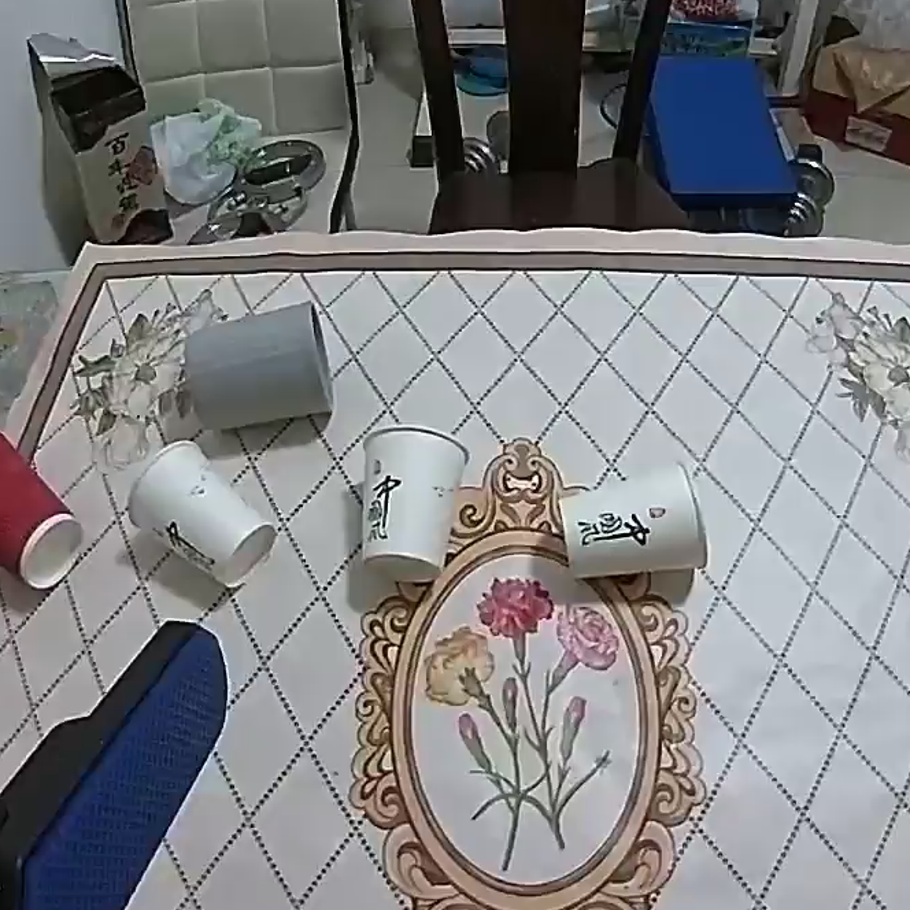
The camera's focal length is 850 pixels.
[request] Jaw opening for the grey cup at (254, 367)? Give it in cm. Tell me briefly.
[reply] The width of the grey cup at (254, 367) is 7.8 centimetres.
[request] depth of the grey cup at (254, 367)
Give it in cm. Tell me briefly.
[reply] The grey cup at (254, 367) is at a depth of 58.1 centimetres.
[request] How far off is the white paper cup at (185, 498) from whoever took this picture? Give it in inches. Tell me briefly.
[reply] In camera coordinates, the white paper cup at (185, 498) has a depth of 20.3 inches.
